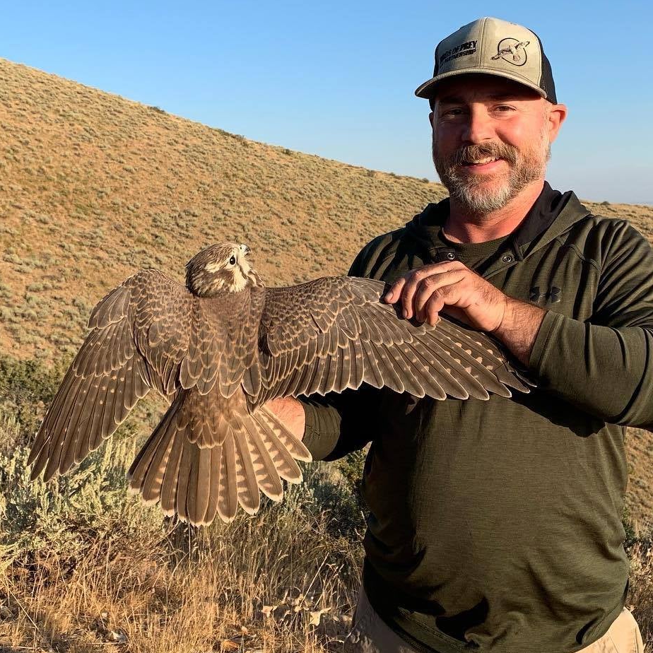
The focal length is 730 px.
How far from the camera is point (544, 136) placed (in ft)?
8.44

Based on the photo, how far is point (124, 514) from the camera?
5.62 meters

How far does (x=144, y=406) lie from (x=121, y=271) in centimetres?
1081

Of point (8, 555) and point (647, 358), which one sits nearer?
point (647, 358)

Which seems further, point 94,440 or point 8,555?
point 8,555

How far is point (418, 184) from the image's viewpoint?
1904 inches

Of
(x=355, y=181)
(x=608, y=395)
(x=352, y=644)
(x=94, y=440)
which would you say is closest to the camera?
(x=608, y=395)

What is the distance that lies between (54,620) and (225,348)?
2.56m

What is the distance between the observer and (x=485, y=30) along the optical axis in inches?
96.1

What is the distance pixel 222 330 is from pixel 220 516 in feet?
2.57

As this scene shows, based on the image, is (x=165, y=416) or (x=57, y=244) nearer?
(x=165, y=416)

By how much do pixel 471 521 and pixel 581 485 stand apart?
0.35 meters

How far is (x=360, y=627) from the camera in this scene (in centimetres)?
248

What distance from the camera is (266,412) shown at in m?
2.94

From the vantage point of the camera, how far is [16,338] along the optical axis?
741 inches

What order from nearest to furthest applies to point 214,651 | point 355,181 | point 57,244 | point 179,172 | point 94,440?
point 94,440 < point 214,651 < point 57,244 < point 179,172 < point 355,181

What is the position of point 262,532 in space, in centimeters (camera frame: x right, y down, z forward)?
(-52, 171, 609)

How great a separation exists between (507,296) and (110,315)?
6.36 feet

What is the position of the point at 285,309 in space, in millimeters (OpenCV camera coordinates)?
(-166, -70, 3059)

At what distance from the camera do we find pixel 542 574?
2082mm

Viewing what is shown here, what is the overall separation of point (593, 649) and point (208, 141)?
4327 cm

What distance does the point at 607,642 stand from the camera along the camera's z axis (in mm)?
2183

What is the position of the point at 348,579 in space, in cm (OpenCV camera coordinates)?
(17, 191, 549)
